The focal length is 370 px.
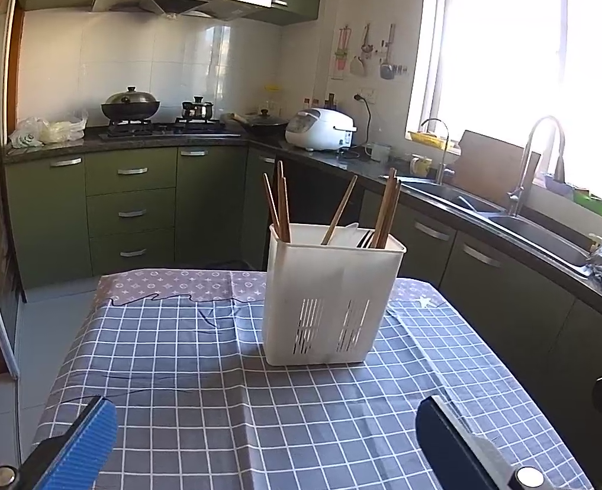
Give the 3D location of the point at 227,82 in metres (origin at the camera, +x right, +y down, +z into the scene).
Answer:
(-0.457, -1.100, 2.228)

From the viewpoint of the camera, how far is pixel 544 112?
1.231 meters

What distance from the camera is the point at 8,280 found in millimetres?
1239

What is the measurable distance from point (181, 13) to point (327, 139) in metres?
1.157

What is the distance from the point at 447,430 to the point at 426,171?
1618 millimetres

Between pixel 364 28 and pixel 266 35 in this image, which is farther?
pixel 266 35

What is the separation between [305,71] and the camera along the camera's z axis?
219.4 centimetres

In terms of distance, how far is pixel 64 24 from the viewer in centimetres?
148.6

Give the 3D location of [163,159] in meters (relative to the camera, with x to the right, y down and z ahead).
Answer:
(-0.669, -0.441, 1.688)

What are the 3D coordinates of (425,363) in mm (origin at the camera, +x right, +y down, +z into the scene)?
(170, 153, 452)

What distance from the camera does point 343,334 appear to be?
41.0 centimetres

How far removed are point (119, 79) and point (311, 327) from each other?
209.6cm

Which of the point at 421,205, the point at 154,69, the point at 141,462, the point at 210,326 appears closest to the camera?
the point at 141,462

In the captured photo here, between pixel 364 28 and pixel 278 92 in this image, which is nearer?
pixel 364 28

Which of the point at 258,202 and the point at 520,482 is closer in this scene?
the point at 520,482

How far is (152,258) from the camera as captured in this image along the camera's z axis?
1.872 m

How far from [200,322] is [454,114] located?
5.399 feet

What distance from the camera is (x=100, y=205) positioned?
5.194ft

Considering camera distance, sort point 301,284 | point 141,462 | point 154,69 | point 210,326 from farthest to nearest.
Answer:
point 154,69 → point 210,326 → point 301,284 → point 141,462

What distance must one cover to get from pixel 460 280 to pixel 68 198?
1.663m

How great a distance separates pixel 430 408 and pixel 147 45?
7.748ft

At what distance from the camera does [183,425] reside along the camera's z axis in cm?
30.4

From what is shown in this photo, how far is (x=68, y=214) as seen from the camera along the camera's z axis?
149.7cm
